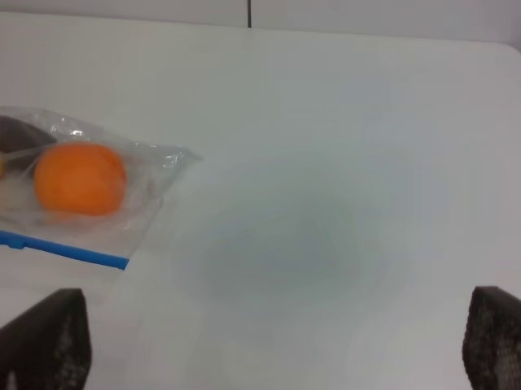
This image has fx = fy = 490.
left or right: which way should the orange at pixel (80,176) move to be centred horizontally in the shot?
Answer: right
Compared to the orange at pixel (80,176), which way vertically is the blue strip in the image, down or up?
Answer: down
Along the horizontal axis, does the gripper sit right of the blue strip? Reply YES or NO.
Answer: YES
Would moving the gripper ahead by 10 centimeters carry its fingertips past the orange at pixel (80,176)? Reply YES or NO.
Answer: NO
